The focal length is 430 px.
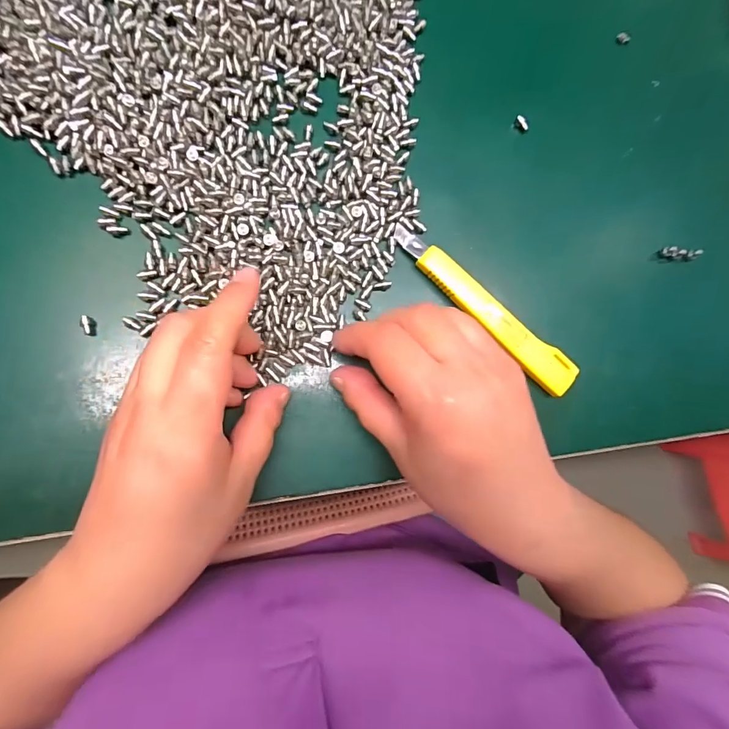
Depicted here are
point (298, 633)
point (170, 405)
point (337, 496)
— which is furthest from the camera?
point (337, 496)

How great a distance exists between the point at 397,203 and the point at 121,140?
0.501 ft

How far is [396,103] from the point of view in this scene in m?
0.256

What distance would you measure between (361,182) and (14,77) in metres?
0.189

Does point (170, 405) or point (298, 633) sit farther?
point (298, 633)

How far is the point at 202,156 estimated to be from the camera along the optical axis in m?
0.237

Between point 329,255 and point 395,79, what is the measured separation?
0.381ft

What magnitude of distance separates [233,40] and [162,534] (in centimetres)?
25.9

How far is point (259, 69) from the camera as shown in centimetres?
24.6

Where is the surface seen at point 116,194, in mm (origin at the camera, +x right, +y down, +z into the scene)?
(-134, -92, 230)

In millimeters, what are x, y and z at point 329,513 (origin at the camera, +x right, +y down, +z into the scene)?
(-32, 138, 394)

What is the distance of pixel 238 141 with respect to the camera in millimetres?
242

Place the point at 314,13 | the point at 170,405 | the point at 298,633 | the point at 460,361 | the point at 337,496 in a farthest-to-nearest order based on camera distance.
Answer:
1. the point at 337,496
2. the point at 314,13
3. the point at 298,633
4. the point at 460,361
5. the point at 170,405

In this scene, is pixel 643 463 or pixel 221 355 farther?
pixel 643 463

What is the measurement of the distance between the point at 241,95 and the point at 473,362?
20.1 cm

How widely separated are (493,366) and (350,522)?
25.3 cm

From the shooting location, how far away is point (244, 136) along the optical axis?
0.242 metres

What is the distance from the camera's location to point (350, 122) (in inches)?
9.83

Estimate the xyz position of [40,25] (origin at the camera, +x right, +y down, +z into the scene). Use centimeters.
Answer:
(-17.1, -17.9, 22.4)

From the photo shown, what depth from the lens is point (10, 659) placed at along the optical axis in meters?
0.192

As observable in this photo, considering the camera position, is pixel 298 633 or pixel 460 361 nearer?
pixel 460 361

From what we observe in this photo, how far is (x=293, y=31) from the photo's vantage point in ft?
0.805

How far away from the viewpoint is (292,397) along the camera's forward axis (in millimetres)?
235
